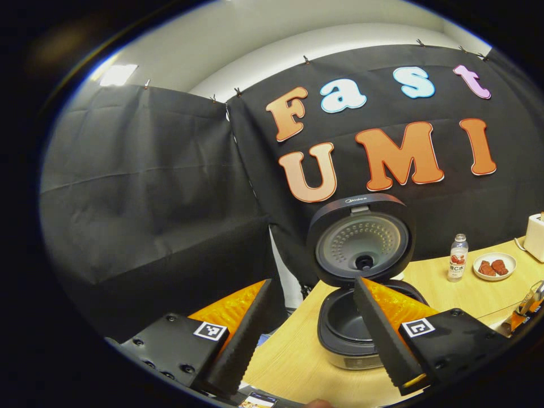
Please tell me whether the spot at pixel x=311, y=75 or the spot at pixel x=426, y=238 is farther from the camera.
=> That's the spot at pixel x=311, y=75.
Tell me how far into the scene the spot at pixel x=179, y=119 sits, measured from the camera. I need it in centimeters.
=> The depth is 82.7 centimeters.
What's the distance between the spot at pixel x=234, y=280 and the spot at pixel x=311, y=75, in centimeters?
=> About 135.0 centimeters, straight-line.
